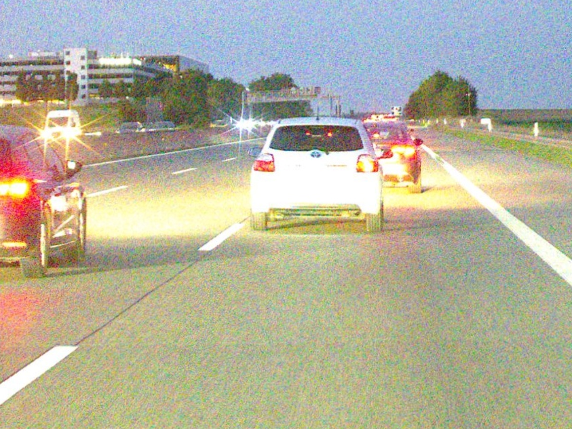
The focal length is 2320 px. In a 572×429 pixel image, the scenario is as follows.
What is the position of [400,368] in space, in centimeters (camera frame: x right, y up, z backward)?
(70, -93, -1420)

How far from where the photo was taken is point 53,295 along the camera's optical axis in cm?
1967

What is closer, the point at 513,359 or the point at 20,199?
the point at 513,359

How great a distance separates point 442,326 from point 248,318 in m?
1.55

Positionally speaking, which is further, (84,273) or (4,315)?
(84,273)

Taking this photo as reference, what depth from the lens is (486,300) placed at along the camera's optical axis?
19.3 meters

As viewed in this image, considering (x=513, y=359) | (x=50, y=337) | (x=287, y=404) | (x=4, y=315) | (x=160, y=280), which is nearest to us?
(x=287, y=404)

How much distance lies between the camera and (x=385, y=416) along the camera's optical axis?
1196cm

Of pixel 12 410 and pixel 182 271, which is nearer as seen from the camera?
pixel 12 410

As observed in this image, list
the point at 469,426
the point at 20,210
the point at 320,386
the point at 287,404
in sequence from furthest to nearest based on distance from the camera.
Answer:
the point at 20,210, the point at 320,386, the point at 287,404, the point at 469,426

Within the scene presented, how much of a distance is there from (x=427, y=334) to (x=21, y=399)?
14.8 feet

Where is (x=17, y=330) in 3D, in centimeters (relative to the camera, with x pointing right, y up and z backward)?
(-190, -82, -1663)

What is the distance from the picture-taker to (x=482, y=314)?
59.5 ft

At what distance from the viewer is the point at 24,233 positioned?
773 inches

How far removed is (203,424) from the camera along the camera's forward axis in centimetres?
1162

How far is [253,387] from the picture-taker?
13.2m

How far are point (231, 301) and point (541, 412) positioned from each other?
7182 mm

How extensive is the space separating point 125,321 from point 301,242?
36.0 ft

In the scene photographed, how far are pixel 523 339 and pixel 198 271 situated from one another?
7294 mm

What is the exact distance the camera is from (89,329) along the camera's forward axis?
660 inches

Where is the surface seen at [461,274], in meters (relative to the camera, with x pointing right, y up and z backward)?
(1.72, -0.58, -22.70)

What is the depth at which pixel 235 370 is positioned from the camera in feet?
46.4

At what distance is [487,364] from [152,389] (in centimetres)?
240
